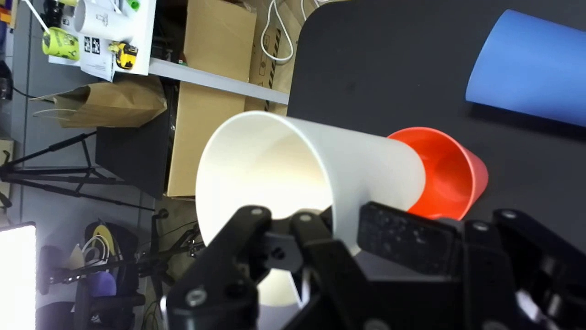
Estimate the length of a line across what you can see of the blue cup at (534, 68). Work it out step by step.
Actual size ≈ 8.1 cm
Endpoints: (524, 113), (545, 20)
Size in the image = √((545 − 524)² + (113 − 20)²) = 95 px
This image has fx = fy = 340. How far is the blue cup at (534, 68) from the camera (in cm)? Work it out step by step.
Depth = focal length × actual size ÷ size in the image = 340 × 8.1 ÷ 95 = 29.0 cm
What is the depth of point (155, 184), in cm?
132.6
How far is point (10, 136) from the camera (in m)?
1.609
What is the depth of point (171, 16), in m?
1.325
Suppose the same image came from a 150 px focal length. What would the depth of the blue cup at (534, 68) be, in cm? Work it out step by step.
Depth = focal length × actual size ÷ size in the image = 150 × 8.1 ÷ 95 = 12.8 cm
